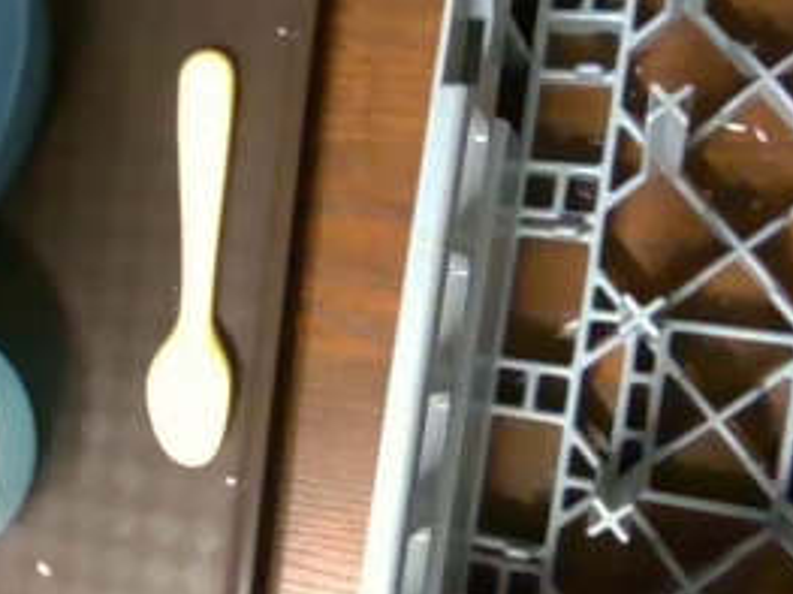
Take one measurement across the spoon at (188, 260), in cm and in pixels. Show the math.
Actual size ≈ 15.9 cm
Opposite edges: (187, 465), (191, 55)
Size in the image = sqrt((191 - 187)^2 + (465 - 55)^2) = 410 px
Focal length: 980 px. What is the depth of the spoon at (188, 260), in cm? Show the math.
Distance = focal length * actual size / size in the image = 980 * 15.9 / 410 = 38.0 cm
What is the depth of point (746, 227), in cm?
31.5
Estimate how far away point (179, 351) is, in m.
0.381
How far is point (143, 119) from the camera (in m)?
0.396
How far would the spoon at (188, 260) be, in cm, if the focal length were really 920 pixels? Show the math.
Distance = focal length * actual size / size in the image = 920 * 15.9 / 410 = 35.7 cm
